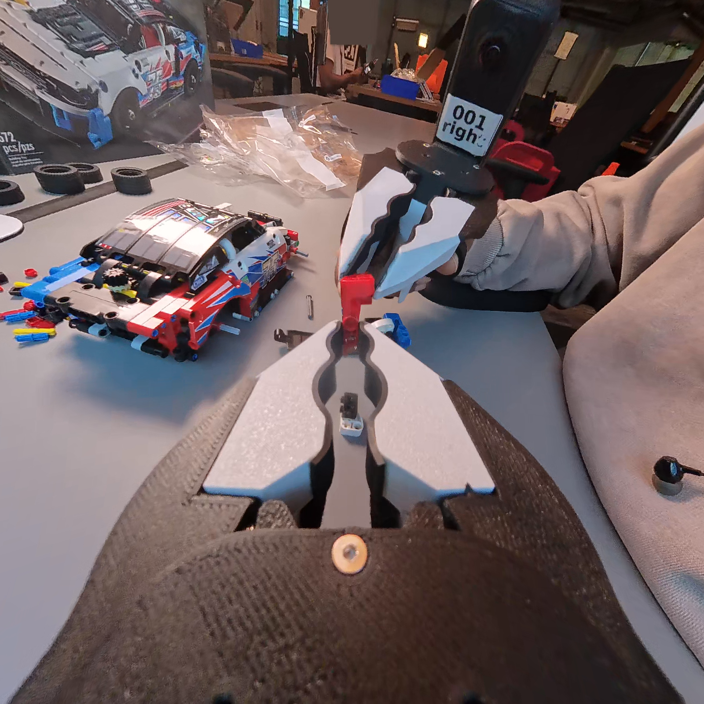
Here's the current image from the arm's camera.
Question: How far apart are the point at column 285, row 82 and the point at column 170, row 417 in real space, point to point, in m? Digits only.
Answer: 3.546

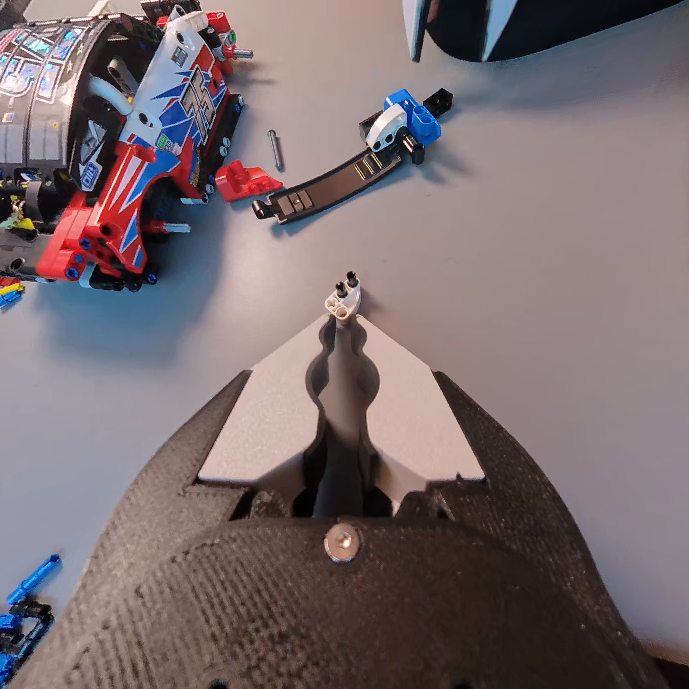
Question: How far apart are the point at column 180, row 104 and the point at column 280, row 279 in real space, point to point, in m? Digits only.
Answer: 0.122

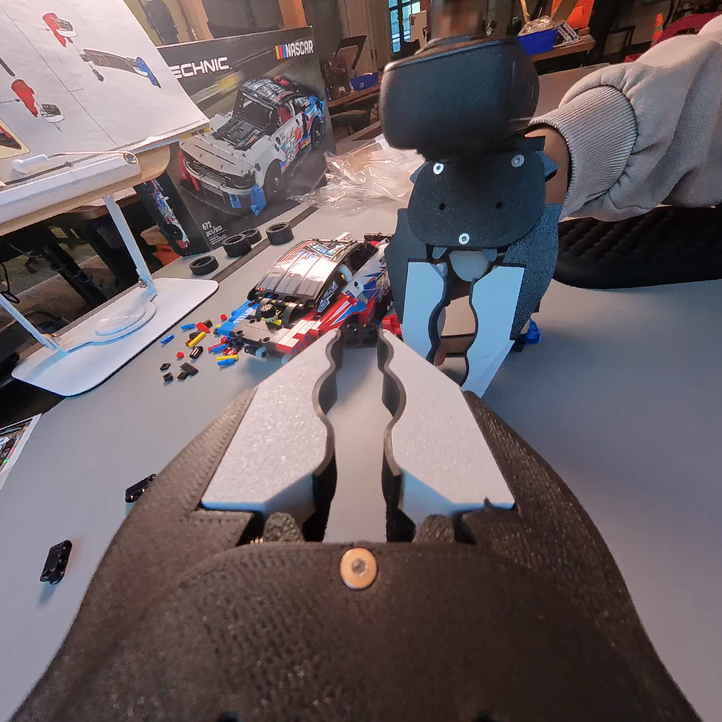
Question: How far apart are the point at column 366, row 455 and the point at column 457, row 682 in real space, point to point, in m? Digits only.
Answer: 0.169

